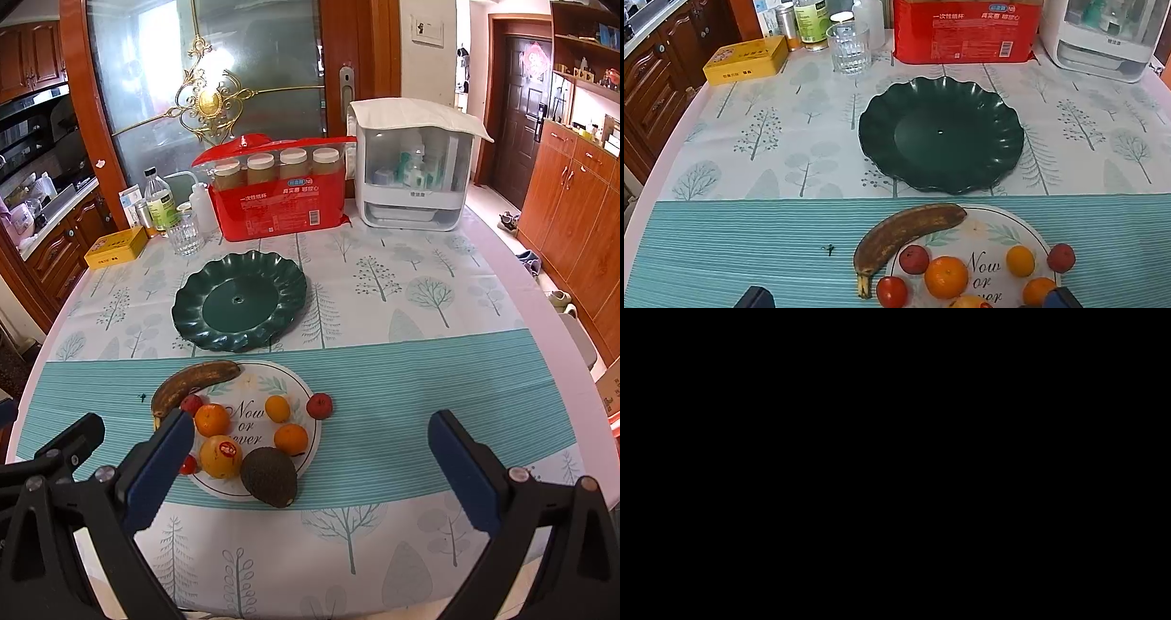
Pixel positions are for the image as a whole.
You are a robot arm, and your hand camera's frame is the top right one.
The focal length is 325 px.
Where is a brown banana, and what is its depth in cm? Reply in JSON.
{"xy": [902, 240], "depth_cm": 35.7}
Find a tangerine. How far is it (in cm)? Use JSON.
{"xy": [946, 276], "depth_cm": 31.8}
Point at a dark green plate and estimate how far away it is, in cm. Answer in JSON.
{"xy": [942, 134], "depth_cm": 47.4}
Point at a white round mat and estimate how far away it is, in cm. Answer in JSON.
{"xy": [1034, 234], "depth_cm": 38.1}
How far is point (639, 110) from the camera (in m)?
1.05
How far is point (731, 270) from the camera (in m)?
0.36
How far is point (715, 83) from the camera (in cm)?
60.9
